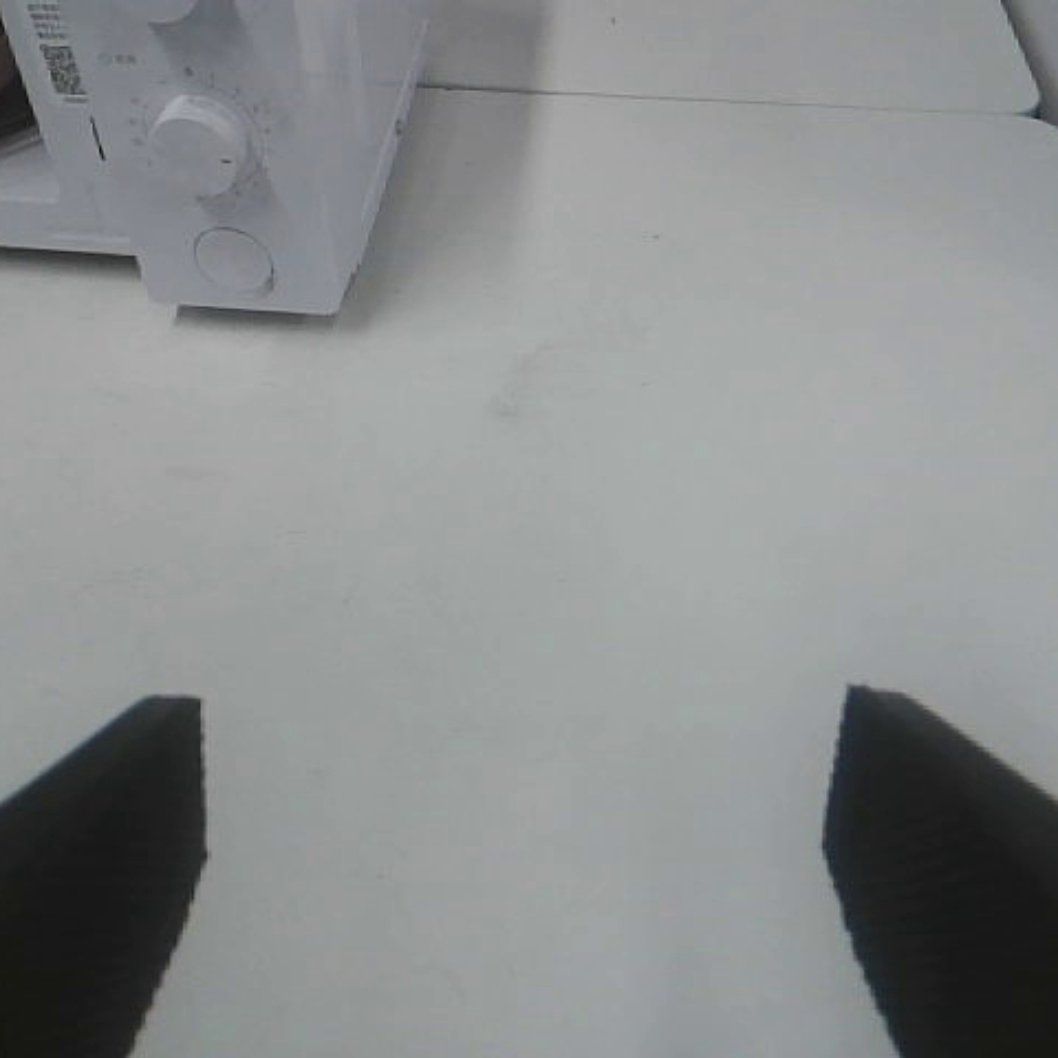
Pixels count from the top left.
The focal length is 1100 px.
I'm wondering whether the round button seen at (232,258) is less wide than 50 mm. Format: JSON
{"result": true}
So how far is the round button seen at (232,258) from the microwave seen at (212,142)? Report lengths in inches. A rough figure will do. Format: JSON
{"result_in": 3}
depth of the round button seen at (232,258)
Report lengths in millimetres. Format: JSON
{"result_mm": 505}
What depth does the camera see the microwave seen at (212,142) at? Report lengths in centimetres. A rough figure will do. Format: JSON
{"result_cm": 44}
